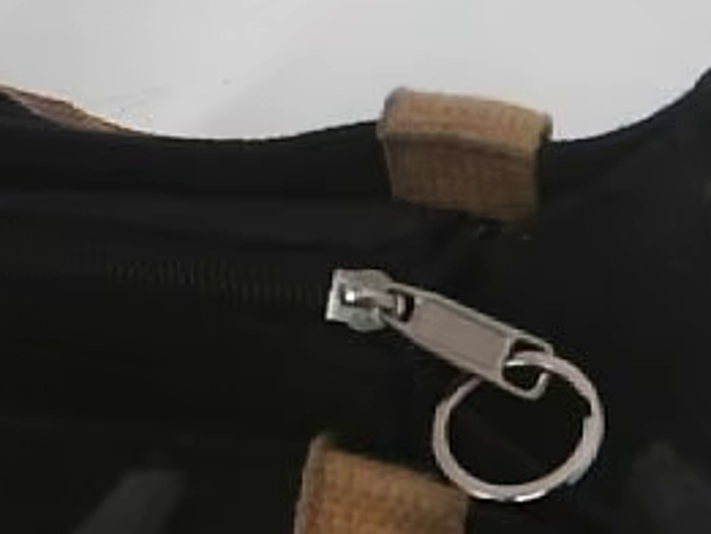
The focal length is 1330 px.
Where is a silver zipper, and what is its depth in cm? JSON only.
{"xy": [369, 301], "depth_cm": 18.6}
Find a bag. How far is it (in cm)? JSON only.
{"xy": [47, 497], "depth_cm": 20.6}
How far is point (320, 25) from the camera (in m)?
0.433
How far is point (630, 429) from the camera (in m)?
0.210
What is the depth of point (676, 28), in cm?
41.7
